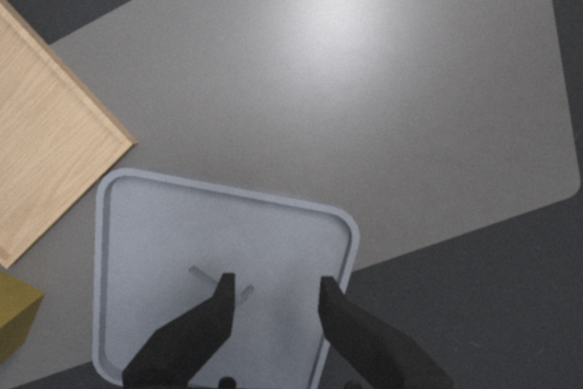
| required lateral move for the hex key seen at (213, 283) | Left. |
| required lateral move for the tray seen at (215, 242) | Left. |
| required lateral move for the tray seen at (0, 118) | Left. |
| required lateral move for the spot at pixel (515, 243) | Right. |
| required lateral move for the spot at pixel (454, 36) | Right. |
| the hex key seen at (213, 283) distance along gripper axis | 8.5 centimeters. |
